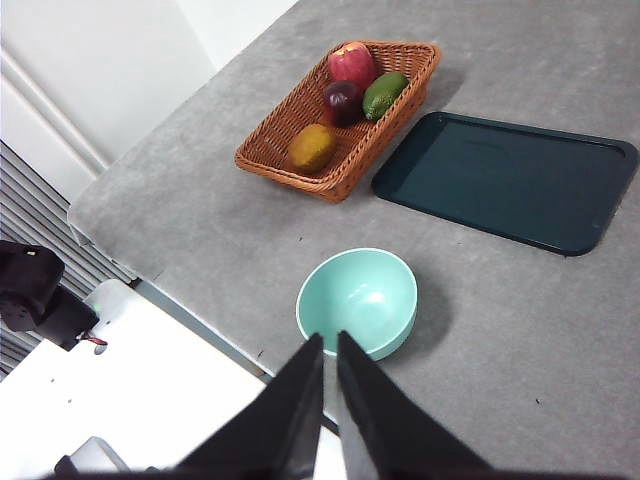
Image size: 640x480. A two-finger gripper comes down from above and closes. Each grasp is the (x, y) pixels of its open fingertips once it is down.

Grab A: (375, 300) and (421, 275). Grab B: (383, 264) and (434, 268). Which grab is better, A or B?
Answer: A

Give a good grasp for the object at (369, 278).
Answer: [[376, 312], [431, 314]]

